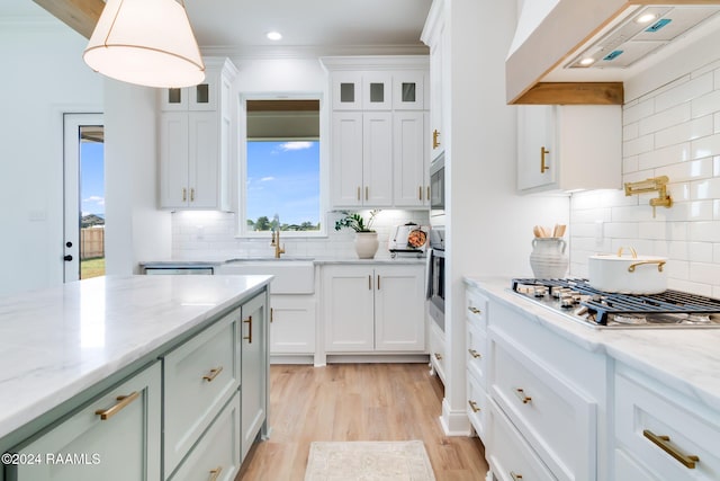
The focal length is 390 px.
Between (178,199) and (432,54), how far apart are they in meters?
2.63

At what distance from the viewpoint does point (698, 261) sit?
1399 mm

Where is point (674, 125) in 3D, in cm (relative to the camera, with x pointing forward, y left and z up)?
(150, -122, 44)

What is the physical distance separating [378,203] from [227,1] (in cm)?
211

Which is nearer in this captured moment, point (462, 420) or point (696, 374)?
point (696, 374)

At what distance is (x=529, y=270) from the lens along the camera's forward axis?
7.45 feet

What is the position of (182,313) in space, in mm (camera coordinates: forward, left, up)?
(1214, 555, -229)

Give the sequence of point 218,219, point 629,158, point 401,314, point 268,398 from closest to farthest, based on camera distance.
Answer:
point 629,158 < point 268,398 < point 401,314 < point 218,219

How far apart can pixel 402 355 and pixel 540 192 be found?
6.77ft

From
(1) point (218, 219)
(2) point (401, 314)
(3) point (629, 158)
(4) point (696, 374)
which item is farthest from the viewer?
(1) point (218, 219)

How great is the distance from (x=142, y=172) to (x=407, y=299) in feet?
8.65

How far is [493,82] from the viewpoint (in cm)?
225

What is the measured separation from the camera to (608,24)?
3.60ft

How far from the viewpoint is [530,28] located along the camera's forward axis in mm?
1577

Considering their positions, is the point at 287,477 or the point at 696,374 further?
the point at 287,477

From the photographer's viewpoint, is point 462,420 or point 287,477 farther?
point 462,420

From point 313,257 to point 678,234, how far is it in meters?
2.94

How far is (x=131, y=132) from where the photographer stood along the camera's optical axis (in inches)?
132

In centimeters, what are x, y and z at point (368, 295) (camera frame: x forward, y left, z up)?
(343, -7, -49)

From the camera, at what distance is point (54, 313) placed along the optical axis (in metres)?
1.17

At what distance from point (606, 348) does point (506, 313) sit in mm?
687

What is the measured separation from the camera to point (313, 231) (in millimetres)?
4117

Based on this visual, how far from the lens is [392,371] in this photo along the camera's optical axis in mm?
3318
